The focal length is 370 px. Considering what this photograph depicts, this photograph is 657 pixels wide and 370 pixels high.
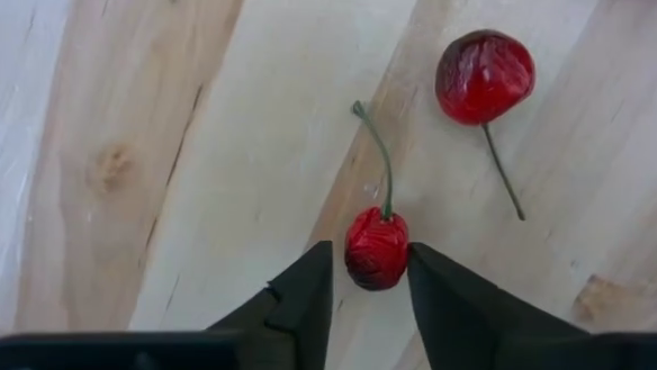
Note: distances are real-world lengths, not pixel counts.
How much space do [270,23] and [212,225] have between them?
0.232 feet

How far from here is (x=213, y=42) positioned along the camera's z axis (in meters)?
0.12

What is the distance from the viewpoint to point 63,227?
0.13 meters

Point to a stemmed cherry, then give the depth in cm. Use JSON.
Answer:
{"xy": [376, 246], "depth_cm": 10.7}

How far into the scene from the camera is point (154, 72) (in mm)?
119

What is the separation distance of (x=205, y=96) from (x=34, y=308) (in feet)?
0.34

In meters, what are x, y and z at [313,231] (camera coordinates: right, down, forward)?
(-0.005, 0.017, 0.131)

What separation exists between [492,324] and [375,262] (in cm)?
4.9

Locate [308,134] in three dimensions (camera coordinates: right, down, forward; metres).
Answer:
(-0.006, -0.017, 0.123)

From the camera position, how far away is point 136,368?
0.04m

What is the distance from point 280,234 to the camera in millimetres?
131

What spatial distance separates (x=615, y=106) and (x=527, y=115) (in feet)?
0.10

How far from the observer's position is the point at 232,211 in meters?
0.13

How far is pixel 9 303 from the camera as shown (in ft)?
0.44

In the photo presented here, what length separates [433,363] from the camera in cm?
8.4
